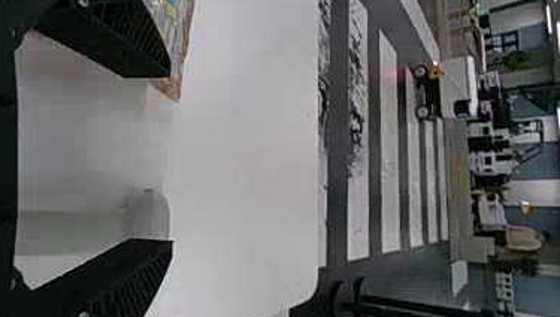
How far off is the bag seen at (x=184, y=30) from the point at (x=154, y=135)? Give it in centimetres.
11.1
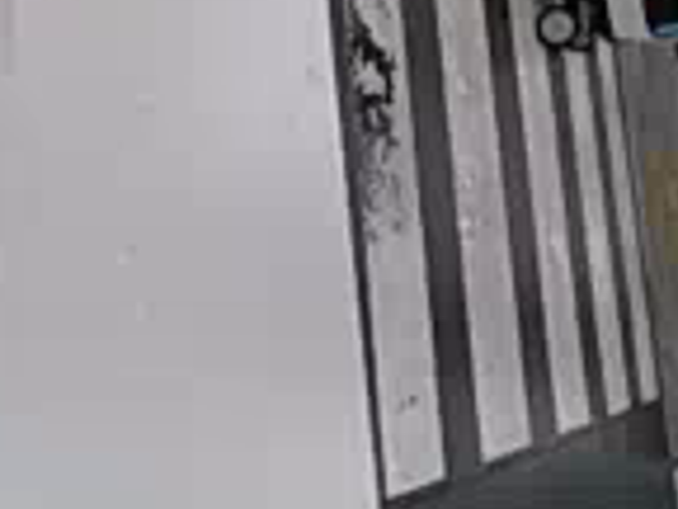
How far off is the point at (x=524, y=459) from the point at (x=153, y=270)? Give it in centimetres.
325.3
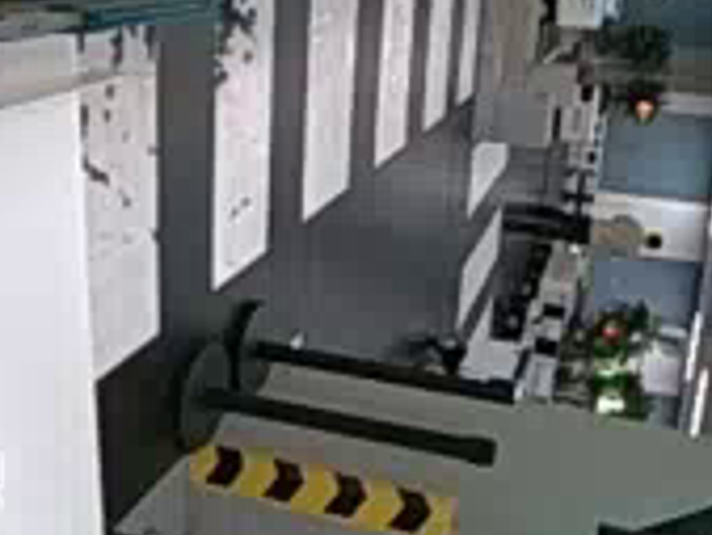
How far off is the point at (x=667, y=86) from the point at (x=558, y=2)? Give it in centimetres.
553.4
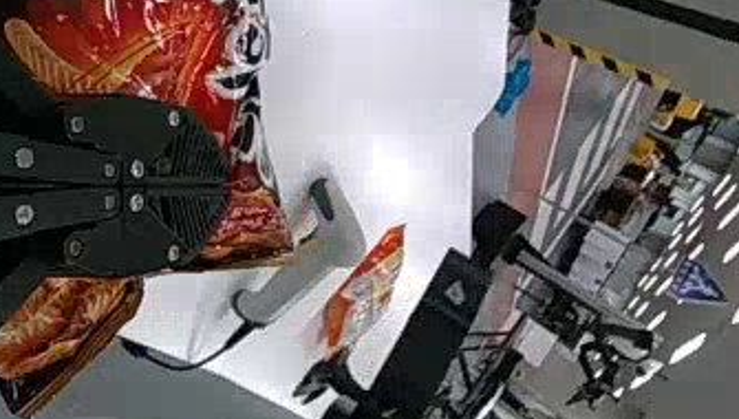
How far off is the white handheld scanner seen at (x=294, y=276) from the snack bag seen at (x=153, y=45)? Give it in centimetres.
30.6
